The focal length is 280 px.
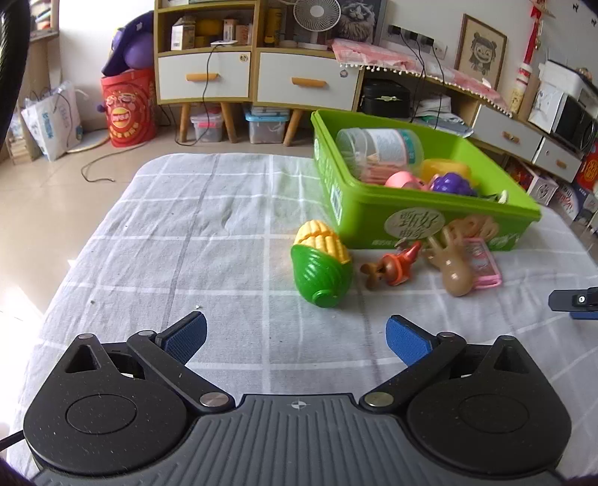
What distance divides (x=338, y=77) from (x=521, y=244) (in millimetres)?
849

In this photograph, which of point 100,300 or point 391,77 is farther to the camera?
point 391,77

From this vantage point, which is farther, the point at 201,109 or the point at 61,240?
the point at 201,109

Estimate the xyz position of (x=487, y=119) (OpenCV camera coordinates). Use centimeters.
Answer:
(81.4, -57.0, 89.7)

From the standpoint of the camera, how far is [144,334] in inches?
3.59

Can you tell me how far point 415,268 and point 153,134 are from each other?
1.27 m

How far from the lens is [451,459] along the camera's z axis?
0.119 ft

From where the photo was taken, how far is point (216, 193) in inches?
10.80

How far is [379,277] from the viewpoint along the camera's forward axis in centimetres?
19.9

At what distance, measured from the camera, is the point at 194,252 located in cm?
21.7

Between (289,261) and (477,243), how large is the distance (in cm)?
18.5

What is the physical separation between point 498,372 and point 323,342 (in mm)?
123

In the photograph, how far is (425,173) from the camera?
0.31 meters

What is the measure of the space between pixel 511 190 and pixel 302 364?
32.0 centimetres

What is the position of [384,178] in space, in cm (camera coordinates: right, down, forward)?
(8.4, -7.2, 25.6)

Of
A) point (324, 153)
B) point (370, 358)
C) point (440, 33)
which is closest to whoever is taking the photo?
point (370, 358)

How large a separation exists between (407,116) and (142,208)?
3.316 ft

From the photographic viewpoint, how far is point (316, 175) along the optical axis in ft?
1.06

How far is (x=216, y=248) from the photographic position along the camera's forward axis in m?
0.22

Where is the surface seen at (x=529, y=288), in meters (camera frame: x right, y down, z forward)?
(0.250, 0.038, 0.223)

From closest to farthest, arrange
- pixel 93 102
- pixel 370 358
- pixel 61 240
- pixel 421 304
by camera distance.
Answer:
1. pixel 370 358
2. pixel 421 304
3. pixel 61 240
4. pixel 93 102

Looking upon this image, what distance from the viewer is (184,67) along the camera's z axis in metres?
0.79

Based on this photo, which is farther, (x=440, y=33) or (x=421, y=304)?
(x=440, y=33)
